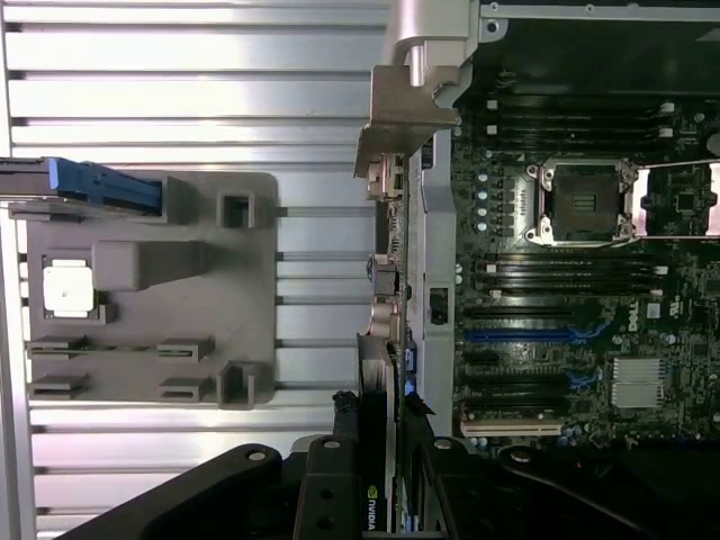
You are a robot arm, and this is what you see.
From where the picture was taken, the surface at (532, 52) is about 28.4cm away.
Of the two, the surface at (676, 47) and the surface at (343, 37), the farther is the surface at (343, 37).
The distance of the surface at (280, 263) from the surface at (498, 270) is about 19.3cm.
The depth of the surface at (280, 263) is 40.3cm.
The surface at (597, 438) sits 39.8cm from the camera.
The camera is separated from the surface at (498, 270) by 38.1cm.
